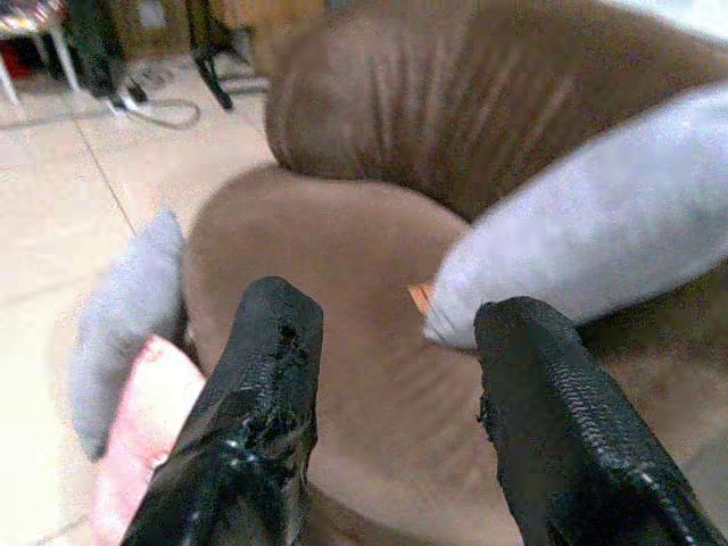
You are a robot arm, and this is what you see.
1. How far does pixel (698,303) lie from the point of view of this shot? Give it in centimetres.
45.6 cm
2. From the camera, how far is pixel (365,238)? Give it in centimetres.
76.9 cm
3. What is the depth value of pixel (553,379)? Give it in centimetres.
6.9 cm
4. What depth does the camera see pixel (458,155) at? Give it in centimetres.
82.9 cm
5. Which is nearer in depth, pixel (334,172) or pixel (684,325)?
pixel (684,325)
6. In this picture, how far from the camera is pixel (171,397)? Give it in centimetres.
61.1 cm
